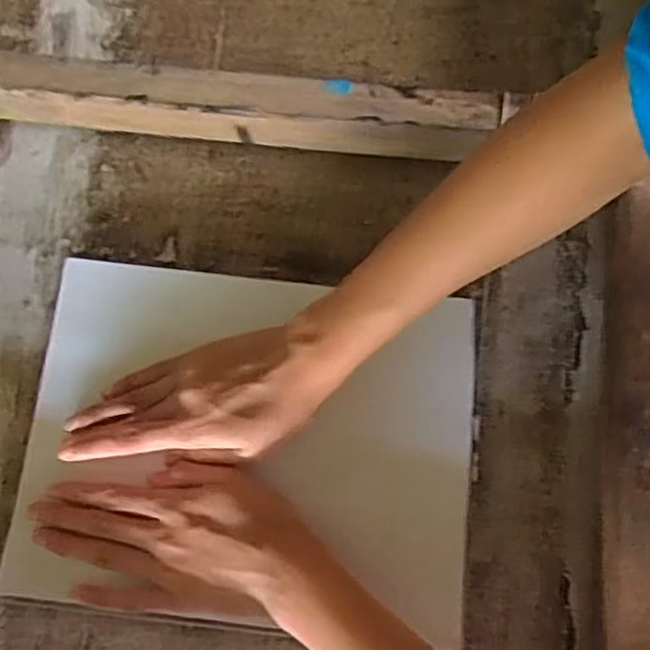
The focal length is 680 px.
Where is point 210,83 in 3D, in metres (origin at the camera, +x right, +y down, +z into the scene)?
(-0.072, -0.154, 0.453)

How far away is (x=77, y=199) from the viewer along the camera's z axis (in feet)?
1.605

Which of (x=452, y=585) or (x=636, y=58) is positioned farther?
(x=452, y=585)

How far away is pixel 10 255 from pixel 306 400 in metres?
0.242

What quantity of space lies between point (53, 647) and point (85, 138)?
0.341 meters

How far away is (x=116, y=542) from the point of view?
390 millimetres

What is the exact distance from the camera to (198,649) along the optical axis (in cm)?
39.0

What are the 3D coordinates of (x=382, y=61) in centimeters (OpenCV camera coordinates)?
(4.4, -18.9, 50.6)

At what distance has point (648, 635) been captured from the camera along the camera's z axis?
0.327m

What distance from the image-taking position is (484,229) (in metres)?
0.345

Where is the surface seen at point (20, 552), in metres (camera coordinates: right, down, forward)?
(-0.179, 0.137, 0.402)

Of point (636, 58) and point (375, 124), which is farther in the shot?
point (375, 124)

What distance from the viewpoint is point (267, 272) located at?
461 mm

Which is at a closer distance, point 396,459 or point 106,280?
point 396,459

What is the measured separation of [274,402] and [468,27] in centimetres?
32.1

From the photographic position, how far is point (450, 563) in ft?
1.260

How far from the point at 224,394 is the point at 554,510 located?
0.211 m

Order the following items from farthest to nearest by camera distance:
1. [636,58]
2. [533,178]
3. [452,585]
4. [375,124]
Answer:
[375,124] → [452,585] → [533,178] → [636,58]

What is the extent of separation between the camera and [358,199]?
0.472 m

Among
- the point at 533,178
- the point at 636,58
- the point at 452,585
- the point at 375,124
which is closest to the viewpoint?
the point at 636,58

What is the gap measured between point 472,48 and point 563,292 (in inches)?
7.67

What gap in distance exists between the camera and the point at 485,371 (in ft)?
1.395

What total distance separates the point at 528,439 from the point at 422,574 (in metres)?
0.106
